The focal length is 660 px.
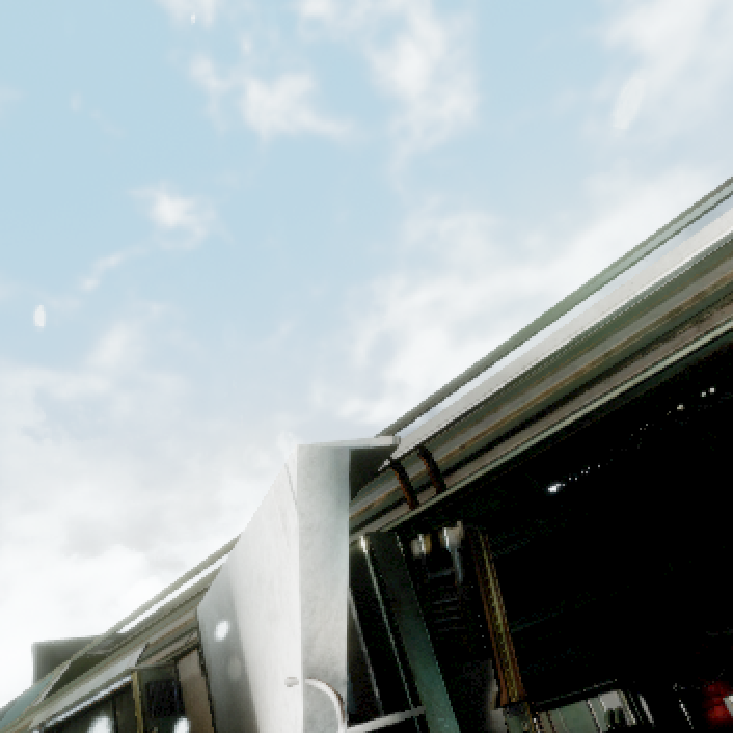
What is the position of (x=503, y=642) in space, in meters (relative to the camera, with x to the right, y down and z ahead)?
(0.48, 0.99, 2.33)

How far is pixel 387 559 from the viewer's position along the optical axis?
2454 mm

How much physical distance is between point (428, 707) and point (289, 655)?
2.27 ft

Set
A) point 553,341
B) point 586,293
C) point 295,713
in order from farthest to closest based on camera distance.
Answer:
point 553,341, point 586,293, point 295,713

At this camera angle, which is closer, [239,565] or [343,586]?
[343,586]

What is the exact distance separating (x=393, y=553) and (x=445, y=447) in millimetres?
602

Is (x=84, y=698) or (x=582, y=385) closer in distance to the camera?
(x=582, y=385)

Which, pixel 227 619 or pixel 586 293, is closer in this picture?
pixel 227 619

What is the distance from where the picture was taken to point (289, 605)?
1753mm

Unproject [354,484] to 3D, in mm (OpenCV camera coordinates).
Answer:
(-43, 363, 1970)

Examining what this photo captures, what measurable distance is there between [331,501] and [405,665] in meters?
0.88

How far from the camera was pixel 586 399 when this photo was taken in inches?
88.5

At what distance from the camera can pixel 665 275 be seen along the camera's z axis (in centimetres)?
338

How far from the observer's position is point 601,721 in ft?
32.2

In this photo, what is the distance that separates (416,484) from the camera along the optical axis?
2.83 meters

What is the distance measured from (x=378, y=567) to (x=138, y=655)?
2.69 metres

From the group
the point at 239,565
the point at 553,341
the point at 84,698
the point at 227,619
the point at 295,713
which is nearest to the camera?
the point at 295,713

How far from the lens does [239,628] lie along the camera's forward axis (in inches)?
85.5

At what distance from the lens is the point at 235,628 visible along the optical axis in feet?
7.27

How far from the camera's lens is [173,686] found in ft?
11.3

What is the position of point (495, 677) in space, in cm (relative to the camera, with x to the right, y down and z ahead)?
(43, 107, 223)

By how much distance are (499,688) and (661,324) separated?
52.3 inches

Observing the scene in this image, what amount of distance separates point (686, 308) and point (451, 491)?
0.97 meters
